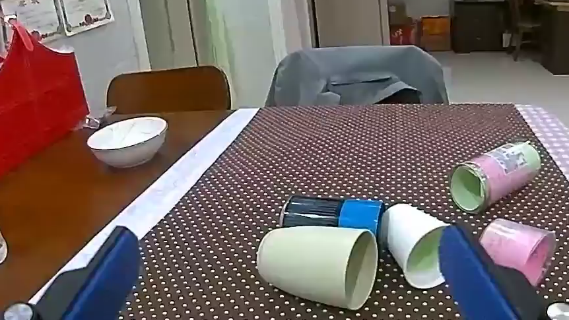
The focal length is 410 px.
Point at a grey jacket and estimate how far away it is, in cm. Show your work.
Pixel: (356, 76)
Edge pixels: (273, 77), (444, 74)
Span in the image = √((444 - 273)² + (77 - 74)²) = 171 px
True span ≈ 49.8 cm
Depth = focal length × true span / span in the image = 410 × 49.8 / 171 = 119.4 cm
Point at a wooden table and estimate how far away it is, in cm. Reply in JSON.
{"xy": [46, 199], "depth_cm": 64.2}
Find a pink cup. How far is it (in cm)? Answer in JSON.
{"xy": [517, 244], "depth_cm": 33.5}
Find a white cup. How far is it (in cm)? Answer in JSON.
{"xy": [416, 253], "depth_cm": 37.9}
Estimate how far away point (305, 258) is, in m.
0.356
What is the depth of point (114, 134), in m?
0.823
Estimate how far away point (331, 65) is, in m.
1.176
